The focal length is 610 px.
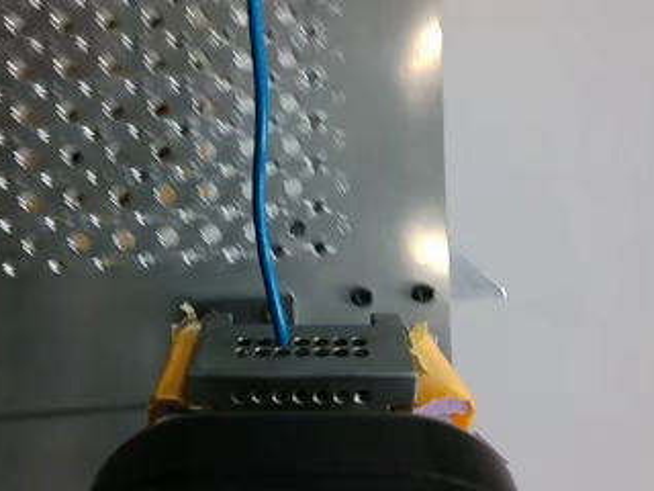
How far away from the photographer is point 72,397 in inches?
10.95

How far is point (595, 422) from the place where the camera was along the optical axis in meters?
0.348

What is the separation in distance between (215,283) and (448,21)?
16.6 centimetres

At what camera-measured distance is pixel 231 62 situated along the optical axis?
0.282 m

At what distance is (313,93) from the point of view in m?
0.287

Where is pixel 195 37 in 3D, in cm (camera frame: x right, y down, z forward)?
(-6.0, -9.4, 28.0)

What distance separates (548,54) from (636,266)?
0.121 m

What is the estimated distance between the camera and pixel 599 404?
1.137ft

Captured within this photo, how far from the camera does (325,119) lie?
288 millimetres

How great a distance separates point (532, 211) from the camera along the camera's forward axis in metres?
0.321

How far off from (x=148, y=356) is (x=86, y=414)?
3.9cm

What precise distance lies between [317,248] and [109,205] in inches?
3.86

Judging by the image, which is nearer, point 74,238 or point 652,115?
point 74,238

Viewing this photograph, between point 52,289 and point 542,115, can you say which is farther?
point 542,115

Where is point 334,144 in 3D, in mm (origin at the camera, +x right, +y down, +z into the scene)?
(3, -47, 289)

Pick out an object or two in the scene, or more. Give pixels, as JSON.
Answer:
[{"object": "cable", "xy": [260, 205]}]

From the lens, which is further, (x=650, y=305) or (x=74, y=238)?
(x=650, y=305)

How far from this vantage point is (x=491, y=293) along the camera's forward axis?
0.321 meters
